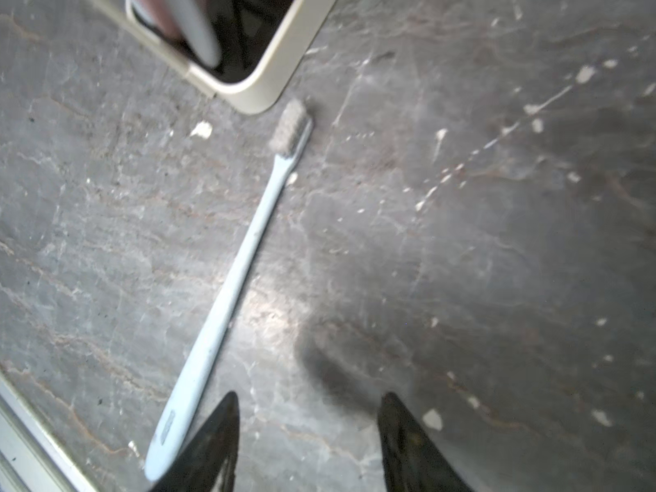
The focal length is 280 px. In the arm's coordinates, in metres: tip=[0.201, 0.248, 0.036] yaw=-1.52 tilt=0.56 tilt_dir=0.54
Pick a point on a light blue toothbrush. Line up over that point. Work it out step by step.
Light blue toothbrush: pixel (229, 289)
Spot straight below the gripper: (333, 372)
Gap right in the picture ≈ -0.051 m
Gap up in the picture ≈ 0.033 m
Picture right, in the arm's axes = (cos(yaw), sin(yaw)) = (cos(-1.52), sin(-1.52)) = (0.051, -0.999)
Picture up, in the arm's axes = (-sin(yaw), cos(yaw)) = (0.999, 0.051)
Move = gap right × picture right + gap up × picture up = -0.051 × (0.051, -0.999) + 0.033 × (0.999, 0.051) = (0.030, 0.053) m
Target = tip + move = (0.201, 0.248) + (0.030, 0.053) = (0.231, 0.301) m
Distance to move = √(0.030² + 0.053²) = 0.061 m
Lined up before the move (within 0.02 m)? 0.061 ≥ 0.02, so no
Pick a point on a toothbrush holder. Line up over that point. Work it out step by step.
Toothbrush holder: pixel (276, 72)
Spot straight below the gripper: (333, 372)
Gap right in the picture ≈ -0.022 m
Gap up in the picture ≈ 0.120 m
Picture right, in the arm's axes = (cos(yaw), sin(yaw)) = (cos(-1.52), sin(-1.52)) = (0.051, -0.999)
Picture up, in the arm's axes = (-sin(yaw), cos(yaw)) = (0.999, 0.051)
Move = gap right × picture right + gap up × picture up = -0.022 × (0.051, -0.999) + 0.120 × (0.999, 0.051) = (0.119, 0.028) m
Target = tip + move = (0.201, 0.248) + (0.119, 0.028) = (0.320, 0.276) m
Distance to move = √(0.119² + 0.028²) = 0.122 m
Lined up before the move (within 0.02 m)? 0.122 ≥ 0.02, so no
